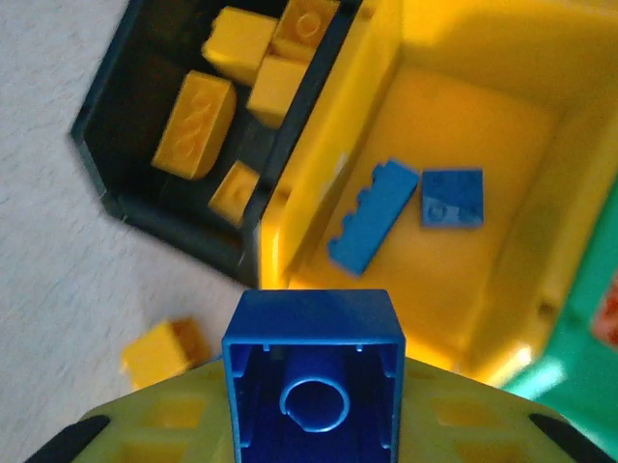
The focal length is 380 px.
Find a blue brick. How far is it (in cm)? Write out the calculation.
Position in the image: (382, 202)
Edges: (341, 265), (403, 166)
Size in the image = sqrt((403 - 341)**2 + (265 - 166)**2) = 117 px
True size ~ 6.2 cm
Depth = focal length * true size / size in the image = 380 * 6.2 / 117 = 20.1 cm
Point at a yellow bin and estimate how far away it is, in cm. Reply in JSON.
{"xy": [496, 86], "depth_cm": 21.4}
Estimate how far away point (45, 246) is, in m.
0.290
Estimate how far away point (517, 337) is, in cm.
14.2
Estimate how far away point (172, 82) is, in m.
0.236
